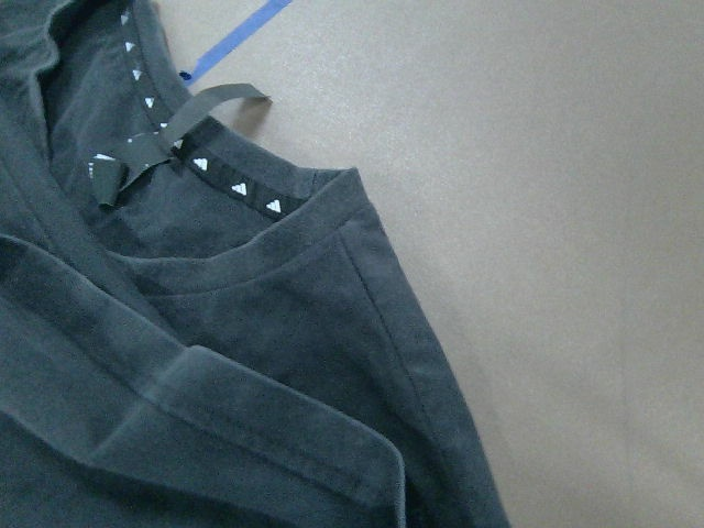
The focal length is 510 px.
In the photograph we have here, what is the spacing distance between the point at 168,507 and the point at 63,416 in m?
0.052

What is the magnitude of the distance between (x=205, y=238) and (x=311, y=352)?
0.068 metres

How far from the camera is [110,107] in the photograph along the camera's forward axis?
0.807 feet

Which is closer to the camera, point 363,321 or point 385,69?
point 363,321

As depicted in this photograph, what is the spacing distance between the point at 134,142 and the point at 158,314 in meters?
0.085

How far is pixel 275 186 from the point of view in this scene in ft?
0.670

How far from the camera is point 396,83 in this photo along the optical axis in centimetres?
21.5

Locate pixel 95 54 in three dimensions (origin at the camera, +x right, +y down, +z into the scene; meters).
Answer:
(-0.133, -0.107, 0.262)

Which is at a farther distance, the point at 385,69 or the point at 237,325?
the point at 385,69

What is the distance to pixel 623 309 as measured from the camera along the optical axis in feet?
0.535

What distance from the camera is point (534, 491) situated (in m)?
0.152

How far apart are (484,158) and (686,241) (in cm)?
7.3

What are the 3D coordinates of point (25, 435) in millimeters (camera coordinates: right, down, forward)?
(-121, 64, 187)

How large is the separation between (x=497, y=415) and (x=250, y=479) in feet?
0.275

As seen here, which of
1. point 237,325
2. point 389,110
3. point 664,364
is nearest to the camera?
point 664,364

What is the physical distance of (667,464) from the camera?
5.76 inches

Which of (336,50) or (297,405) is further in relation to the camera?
(336,50)

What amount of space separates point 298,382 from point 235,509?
0.045m

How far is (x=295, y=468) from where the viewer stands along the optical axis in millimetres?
167

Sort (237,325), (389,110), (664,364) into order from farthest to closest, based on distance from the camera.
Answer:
1. (389,110)
2. (237,325)
3. (664,364)

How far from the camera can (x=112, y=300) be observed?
7.59 inches

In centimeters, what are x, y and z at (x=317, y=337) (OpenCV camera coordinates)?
(-1.3, 2.6, 17.9)

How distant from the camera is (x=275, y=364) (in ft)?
0.596
